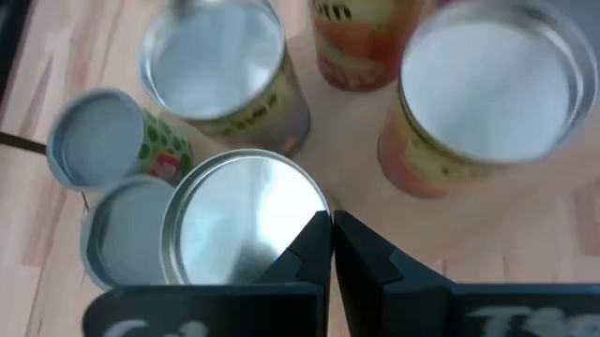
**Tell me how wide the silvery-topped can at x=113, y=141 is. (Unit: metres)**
The span of the silvery-topped can at x=113, y=141 from edge to edge is 0.055 metres.

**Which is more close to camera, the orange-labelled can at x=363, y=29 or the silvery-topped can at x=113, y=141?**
The nearer to the camera, of the orange-labelled can at x=363, y=29 and the silvery-topped can at x=113, y=141, is the orange-labelled can.

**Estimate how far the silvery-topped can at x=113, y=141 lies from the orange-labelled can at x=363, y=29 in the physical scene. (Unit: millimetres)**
A straight line from the orange-labelled can at x=363, y=29 to the silvery-topped can at x=113, y=141 would be 156 millimetres long.

